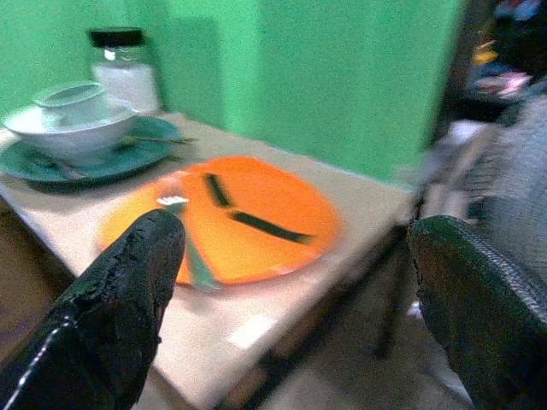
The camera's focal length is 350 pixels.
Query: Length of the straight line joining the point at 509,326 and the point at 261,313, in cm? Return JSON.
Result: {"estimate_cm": 20.2}
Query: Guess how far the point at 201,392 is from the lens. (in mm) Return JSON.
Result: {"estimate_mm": 197}
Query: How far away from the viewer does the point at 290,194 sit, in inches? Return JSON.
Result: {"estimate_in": 15.0}
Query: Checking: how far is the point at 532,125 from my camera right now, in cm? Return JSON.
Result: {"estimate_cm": 38.6}
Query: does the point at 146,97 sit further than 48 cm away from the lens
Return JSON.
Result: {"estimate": true}
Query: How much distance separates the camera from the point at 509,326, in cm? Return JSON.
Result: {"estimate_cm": 6.1}
